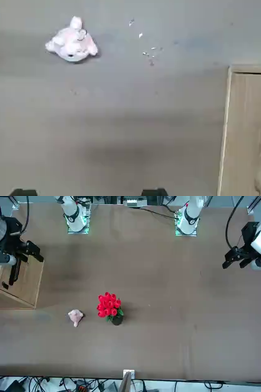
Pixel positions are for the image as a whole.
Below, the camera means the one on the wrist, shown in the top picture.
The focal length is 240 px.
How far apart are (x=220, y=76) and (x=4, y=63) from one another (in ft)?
1.66

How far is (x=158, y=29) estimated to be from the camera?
56.1cm

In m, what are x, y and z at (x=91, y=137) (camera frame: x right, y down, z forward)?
(-0.097, 0.098, 0.578)

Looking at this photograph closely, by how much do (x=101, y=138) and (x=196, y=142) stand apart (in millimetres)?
233

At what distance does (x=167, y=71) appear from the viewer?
22.53 inches

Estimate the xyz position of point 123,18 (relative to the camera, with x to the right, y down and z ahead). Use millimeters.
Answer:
(-17, -176, 553)

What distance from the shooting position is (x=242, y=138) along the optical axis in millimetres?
515

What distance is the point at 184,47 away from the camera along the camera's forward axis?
0.57 metres

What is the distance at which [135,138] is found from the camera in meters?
0.58

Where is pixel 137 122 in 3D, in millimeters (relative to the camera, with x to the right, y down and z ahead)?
(16, 60, 581)

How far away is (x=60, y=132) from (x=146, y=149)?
0.22 m

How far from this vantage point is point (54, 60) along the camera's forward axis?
55.3cm

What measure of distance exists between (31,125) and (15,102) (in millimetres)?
65

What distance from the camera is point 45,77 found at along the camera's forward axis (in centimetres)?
55.6

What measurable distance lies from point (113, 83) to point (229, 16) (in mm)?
296

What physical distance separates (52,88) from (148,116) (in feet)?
0.78

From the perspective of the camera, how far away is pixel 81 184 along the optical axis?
58.8cm

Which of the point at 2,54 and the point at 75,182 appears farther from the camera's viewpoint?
the point at 75,182

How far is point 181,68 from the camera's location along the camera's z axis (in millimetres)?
573

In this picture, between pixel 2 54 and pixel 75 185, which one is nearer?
pixel 2 54
